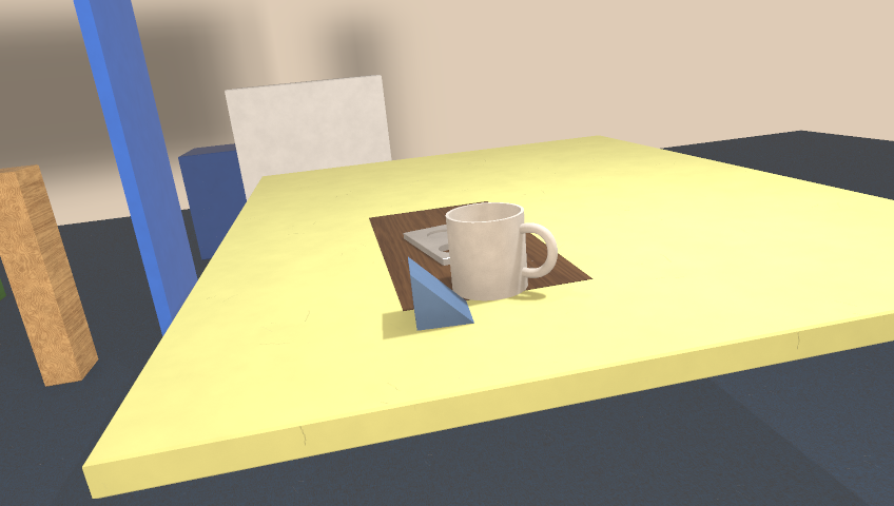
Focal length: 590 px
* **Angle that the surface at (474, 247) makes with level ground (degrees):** 90 degrees
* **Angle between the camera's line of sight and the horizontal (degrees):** 18 degrees
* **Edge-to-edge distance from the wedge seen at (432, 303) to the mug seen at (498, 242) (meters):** 0.005 m
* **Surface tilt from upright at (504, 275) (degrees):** 0 degrees
